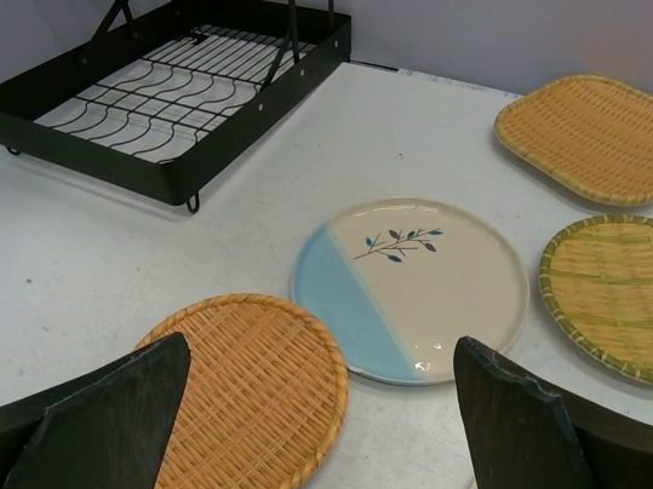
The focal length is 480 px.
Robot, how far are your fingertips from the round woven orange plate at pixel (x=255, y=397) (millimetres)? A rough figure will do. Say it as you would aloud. Two hundred twenty-eight millimetres
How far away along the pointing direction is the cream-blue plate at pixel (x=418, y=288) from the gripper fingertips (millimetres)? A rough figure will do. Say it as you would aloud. One hundred eighty-nine millimetres
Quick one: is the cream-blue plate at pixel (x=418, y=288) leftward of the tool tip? No
